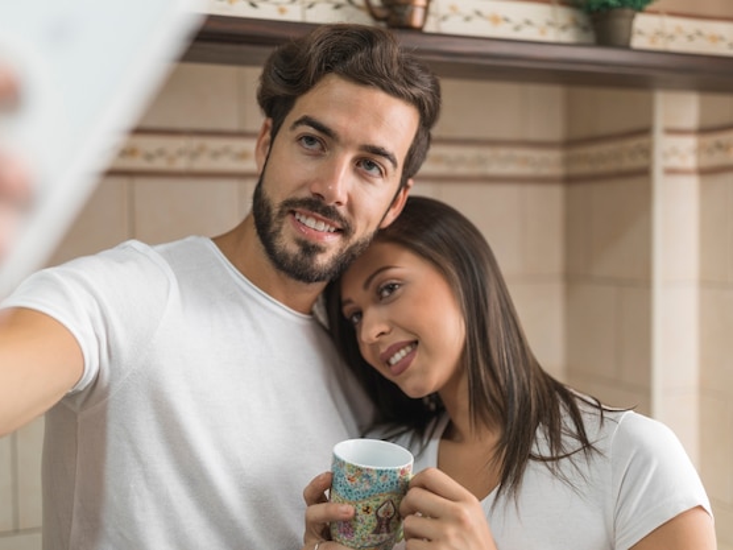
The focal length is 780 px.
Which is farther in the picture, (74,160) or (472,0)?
(472,0)

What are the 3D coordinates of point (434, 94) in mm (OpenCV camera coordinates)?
(110, -292, 1258)

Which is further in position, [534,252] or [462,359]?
[534,252]

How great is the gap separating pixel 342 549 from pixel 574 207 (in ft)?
4.72

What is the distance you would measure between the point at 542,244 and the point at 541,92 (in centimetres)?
41

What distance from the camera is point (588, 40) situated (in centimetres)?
165

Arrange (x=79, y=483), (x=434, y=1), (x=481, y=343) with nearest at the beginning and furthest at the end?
(x=79, y=483), (x=481, y=343), (x=434, y=1)

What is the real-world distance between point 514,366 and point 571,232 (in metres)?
1.02

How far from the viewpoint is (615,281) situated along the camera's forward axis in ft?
6.69

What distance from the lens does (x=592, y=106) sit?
6.81 ft

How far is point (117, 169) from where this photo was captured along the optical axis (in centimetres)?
164

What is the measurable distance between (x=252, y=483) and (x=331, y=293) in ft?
1.18

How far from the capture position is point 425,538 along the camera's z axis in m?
0.96

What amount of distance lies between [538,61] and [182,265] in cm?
83

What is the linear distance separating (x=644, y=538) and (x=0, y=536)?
128 cm

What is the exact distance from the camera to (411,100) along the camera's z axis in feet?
3.91

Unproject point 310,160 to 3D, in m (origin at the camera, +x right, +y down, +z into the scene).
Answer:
(-0.08, -0.17, 1.14)

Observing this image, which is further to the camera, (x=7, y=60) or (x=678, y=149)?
(x=678, y=149)

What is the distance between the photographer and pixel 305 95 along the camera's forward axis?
3.84 feet

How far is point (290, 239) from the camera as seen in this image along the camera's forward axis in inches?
44.8

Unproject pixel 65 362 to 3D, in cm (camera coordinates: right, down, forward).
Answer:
(-33, 10, 84)

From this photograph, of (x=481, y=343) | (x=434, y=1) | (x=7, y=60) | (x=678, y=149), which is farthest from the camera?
(x=678, y=149)

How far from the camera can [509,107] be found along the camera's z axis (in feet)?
6.78
